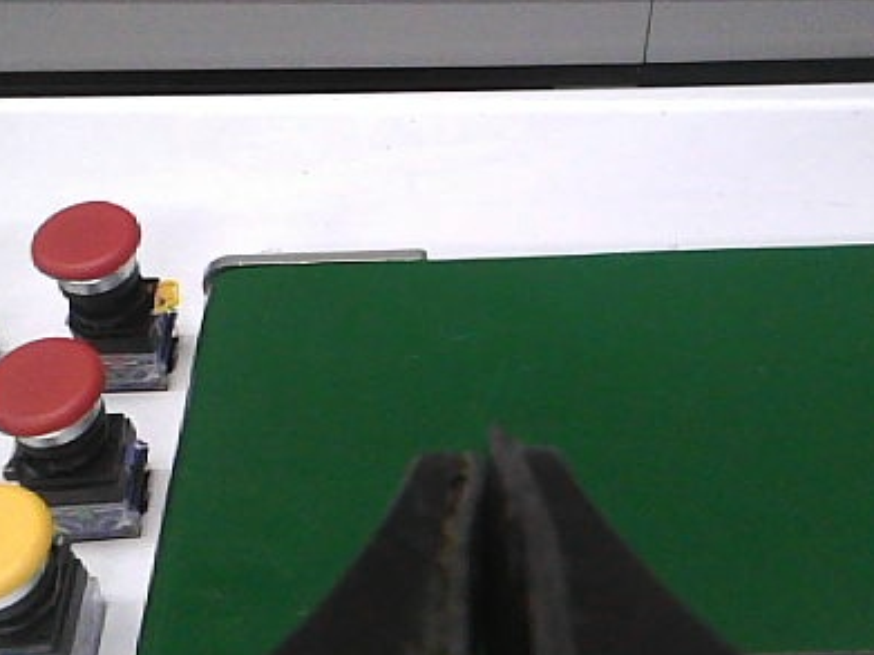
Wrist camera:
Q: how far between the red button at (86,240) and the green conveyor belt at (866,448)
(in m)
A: 0.271 m
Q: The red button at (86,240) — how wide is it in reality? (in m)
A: 0.037 m
